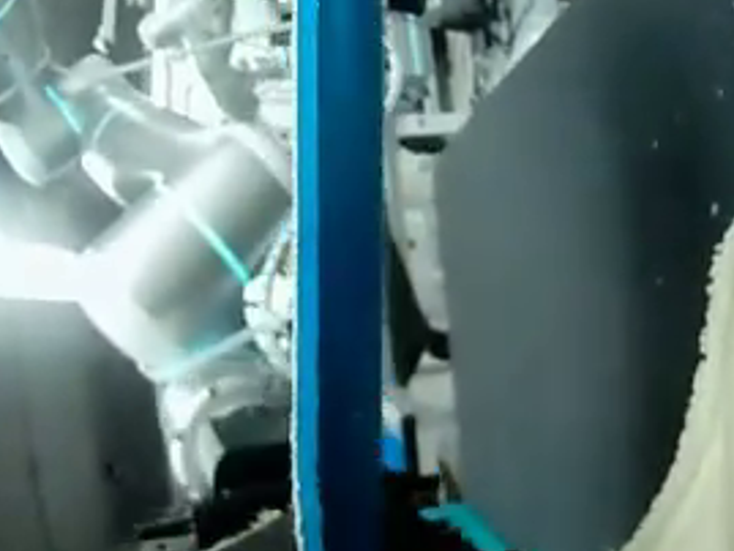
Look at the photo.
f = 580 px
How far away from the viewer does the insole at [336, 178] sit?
7.3 centimetres or so.
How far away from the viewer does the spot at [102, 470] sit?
486.0 centimetres or so.
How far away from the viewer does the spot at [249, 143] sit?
37.5 centimetres or so.
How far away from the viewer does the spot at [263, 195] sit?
37.1 centimetres or so.
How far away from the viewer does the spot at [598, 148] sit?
29.4 centimetres or so.
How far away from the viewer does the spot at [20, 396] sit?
361.6 centimetres or so.
